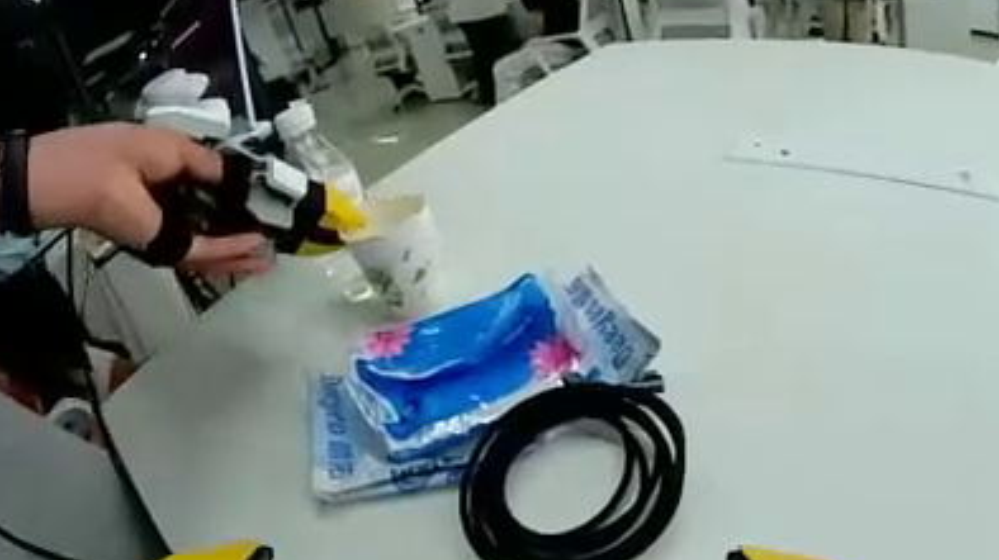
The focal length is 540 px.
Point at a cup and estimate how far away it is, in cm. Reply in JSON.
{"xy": [394, 247], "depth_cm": 38.1}
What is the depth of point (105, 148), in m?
0.24
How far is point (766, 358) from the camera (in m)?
0.28
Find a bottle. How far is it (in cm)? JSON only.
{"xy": [310, 150], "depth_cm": 40.3}
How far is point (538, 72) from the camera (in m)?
2.68
